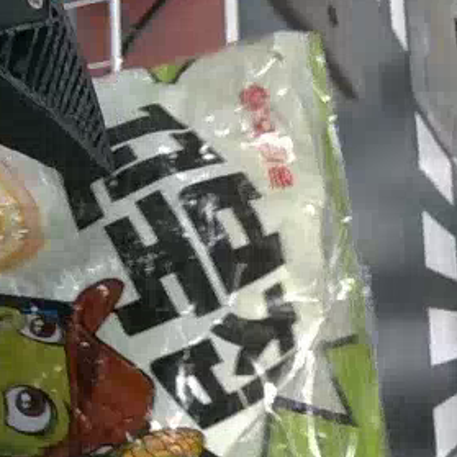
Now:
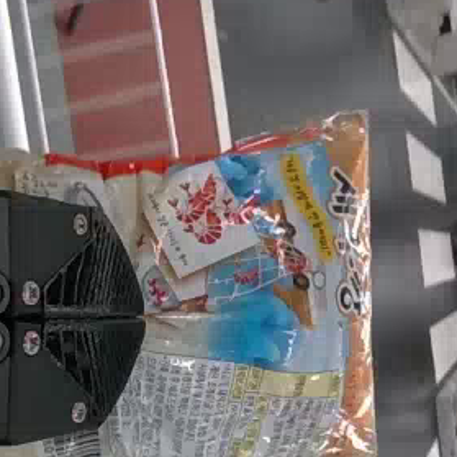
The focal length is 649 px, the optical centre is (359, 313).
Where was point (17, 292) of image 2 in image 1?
moved
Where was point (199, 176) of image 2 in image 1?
moved
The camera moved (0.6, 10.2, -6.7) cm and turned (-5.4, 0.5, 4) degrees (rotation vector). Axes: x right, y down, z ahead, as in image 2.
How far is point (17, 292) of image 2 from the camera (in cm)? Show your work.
Same point in image 1: it moved, so can't triangulate
Depth by eye ~ 13.0 cm
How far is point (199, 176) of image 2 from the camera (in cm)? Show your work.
Same point in image 1: it moved, so can't triangulate
Depth by eye ~ 22.2 cm
